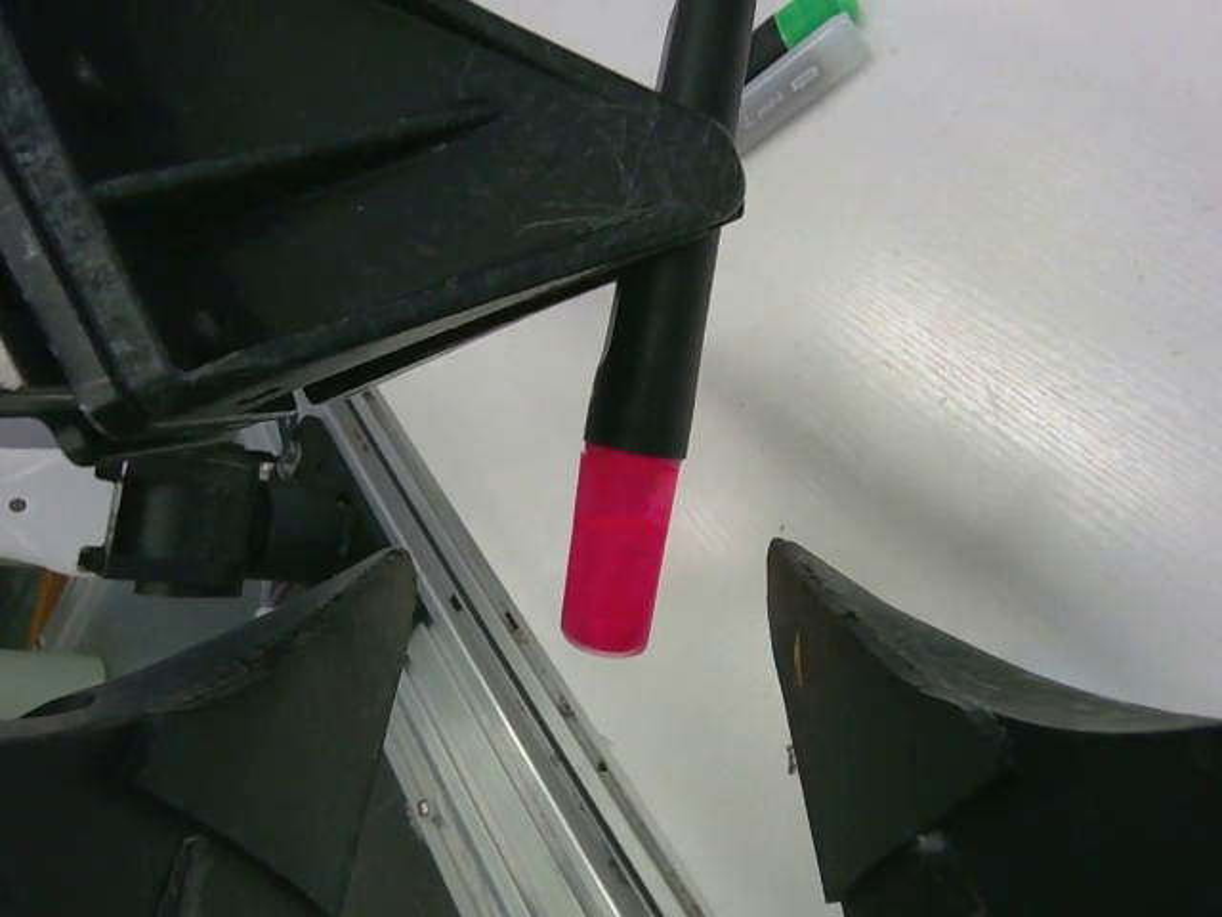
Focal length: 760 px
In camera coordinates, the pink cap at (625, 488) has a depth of 113 mm.
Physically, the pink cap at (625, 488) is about 32 mm in length.
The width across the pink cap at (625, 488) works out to 14 mm.
